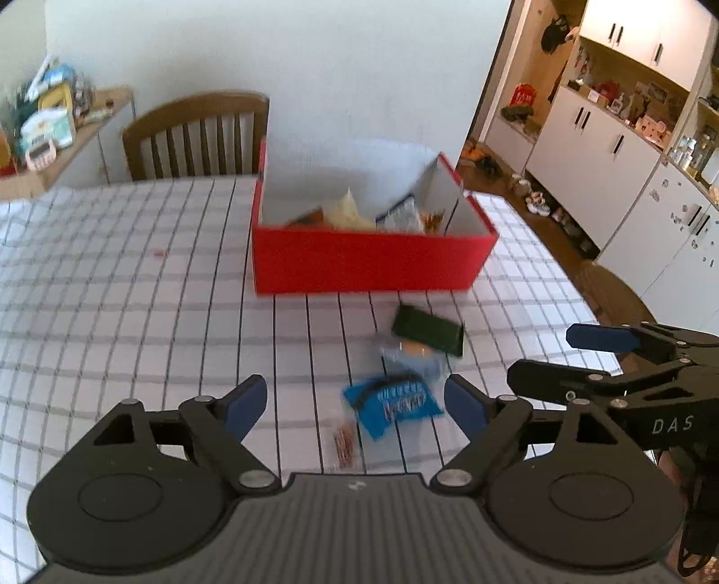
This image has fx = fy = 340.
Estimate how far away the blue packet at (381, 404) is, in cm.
31.3
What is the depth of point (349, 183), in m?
0.515
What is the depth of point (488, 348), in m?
0.394
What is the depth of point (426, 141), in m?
1.234
